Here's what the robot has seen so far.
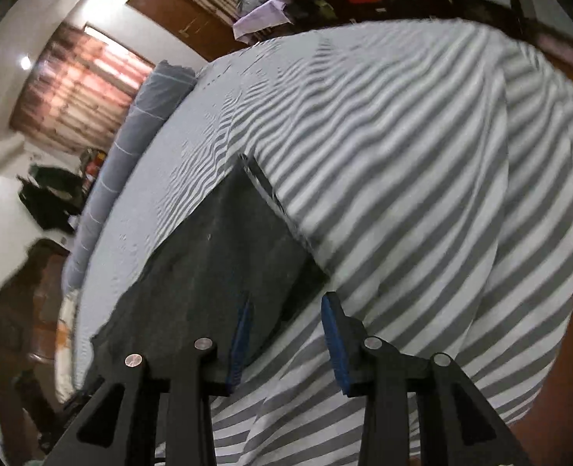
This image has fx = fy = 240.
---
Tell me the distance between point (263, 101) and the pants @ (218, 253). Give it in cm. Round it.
Approximately 18 centimetres.
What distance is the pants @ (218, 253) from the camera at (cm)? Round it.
Approximately 17 centimetres.
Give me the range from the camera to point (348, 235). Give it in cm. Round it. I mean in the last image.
Approximately 12 centimetres.
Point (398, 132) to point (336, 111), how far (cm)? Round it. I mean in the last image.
Approximately 6 centimetres.
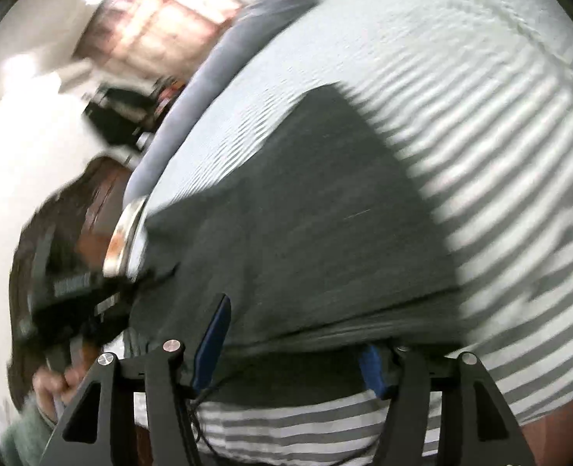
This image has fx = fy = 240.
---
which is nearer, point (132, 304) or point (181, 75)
Point (132, 304).
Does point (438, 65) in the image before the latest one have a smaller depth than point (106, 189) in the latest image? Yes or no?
Yes.
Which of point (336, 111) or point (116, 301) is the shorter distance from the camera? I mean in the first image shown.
Point (336, 111).
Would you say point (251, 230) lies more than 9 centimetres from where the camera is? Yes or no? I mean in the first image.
Yes.
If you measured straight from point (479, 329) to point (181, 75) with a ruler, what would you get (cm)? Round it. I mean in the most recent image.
Approximately 376 centimetres.
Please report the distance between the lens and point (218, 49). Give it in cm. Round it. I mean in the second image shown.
Approximately 76 centimetres.
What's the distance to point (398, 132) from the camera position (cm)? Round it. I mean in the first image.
Approximately 13 centimetres.
